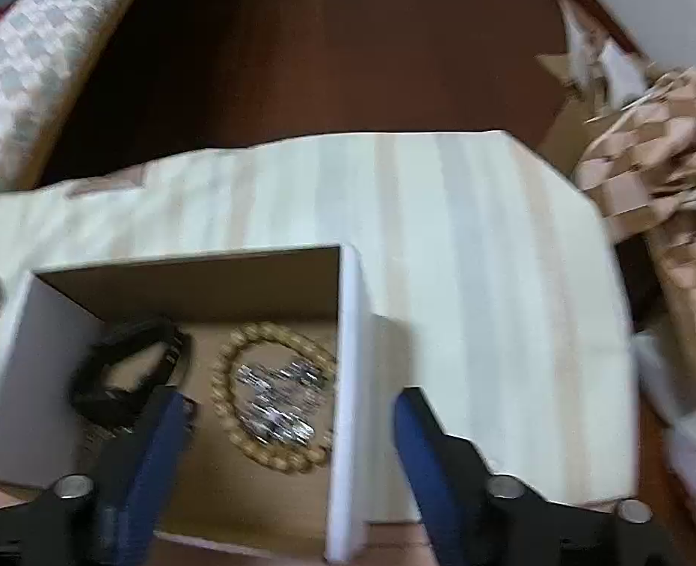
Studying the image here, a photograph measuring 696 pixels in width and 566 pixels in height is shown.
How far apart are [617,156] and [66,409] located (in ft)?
1.940

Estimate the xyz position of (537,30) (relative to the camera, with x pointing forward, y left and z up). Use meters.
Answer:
(0.970, -0.497, 0.626)

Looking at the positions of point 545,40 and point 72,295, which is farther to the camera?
point 545,40

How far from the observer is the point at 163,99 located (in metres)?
1.074

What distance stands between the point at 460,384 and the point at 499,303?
4.6cm

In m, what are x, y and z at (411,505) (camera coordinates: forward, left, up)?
(0.194, -0.032, -0.102)

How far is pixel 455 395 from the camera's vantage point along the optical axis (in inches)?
8.38

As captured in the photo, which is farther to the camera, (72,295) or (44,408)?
(72,295)

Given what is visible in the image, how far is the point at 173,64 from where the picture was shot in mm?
1141

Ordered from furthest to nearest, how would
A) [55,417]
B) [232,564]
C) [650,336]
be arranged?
1. [650,336]
2. [55,417]
3. [232,564]

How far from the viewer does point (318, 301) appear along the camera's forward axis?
0.221 meters

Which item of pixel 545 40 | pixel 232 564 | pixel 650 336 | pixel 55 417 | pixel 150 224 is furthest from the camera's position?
pixel 545 40

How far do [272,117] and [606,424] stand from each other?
92.9 centimetres

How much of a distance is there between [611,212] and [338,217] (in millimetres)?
354

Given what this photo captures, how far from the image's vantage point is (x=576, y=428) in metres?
0.193

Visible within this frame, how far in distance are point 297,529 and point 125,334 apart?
0.141 m

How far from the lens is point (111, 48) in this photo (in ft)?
4.188

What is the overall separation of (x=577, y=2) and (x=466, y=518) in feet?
4.504

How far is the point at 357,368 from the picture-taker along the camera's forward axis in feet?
0.527

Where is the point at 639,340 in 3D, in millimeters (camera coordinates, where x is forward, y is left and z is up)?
(548, -410, -79)

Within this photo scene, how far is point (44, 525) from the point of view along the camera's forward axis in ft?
0.188

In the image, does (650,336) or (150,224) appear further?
(650,336)

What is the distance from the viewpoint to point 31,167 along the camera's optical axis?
48.7cm
